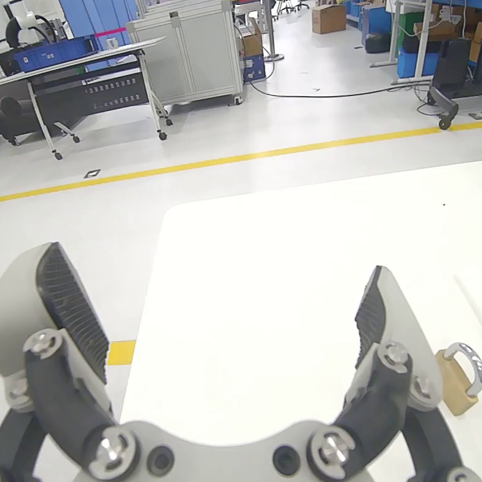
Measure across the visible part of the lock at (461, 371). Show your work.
Actual span ≈ 5.1 cm
Edge pixels: (456, 342), (469, 408)
Apparent span = √((469 - 456)² + (408 - 342)²) = 67 px
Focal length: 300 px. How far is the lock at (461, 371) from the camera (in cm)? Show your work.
Distance = focal length × actual span / apparent span = 300 × 5.1 / 67 = 22.8 cm
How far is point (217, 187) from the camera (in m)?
1.878
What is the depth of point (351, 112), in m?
2.308
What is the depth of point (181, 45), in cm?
264.4
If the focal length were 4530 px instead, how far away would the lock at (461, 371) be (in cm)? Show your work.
Distance = focal length × actual span / apparent span = 4530 × 5.1 / 67 = 344.8 cm
